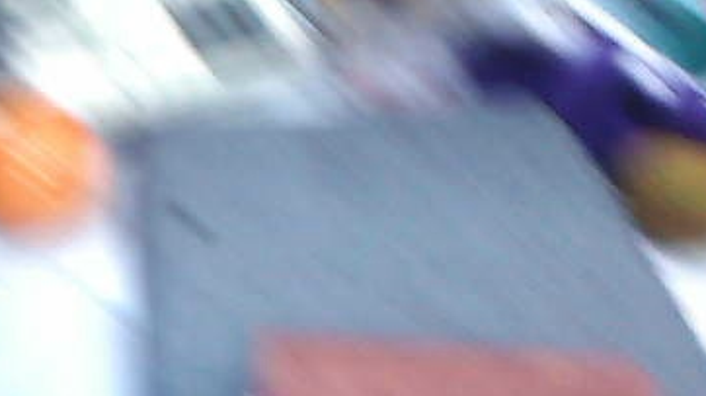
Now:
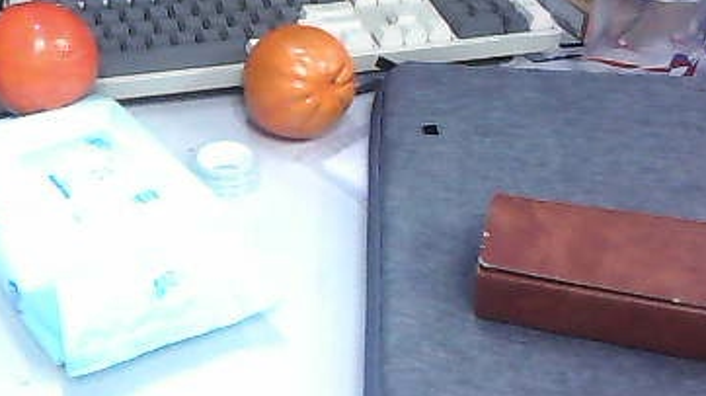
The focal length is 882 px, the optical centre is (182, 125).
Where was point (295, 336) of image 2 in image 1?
out of view
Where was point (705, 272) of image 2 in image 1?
out of view
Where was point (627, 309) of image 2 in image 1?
out of view
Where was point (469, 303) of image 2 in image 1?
out of view
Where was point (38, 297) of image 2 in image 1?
out of view
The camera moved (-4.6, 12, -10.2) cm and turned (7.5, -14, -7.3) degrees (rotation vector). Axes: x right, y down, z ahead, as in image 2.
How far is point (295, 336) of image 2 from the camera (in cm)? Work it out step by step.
In image 1: out of view, so can't triangulate
Estimated depth: about 45.2 cm
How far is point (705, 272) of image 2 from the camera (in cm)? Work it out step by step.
In image 1: out of view, so can't triangulate
Estimated depth: about 39.9 cm
